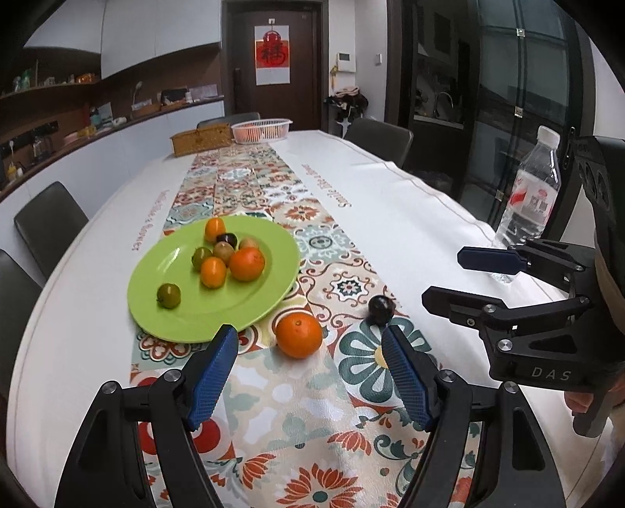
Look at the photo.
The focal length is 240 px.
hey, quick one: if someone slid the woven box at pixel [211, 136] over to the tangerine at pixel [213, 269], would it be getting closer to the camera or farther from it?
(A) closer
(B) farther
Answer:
A
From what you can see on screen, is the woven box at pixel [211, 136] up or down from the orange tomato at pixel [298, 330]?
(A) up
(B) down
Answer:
A
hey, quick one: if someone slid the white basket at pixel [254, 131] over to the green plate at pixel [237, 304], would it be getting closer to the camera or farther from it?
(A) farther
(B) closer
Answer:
B
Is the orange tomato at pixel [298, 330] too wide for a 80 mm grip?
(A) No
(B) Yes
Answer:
A
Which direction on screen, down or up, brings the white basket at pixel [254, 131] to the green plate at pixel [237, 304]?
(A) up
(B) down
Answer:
B
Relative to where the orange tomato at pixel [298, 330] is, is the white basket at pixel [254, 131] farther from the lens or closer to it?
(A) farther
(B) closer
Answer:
A
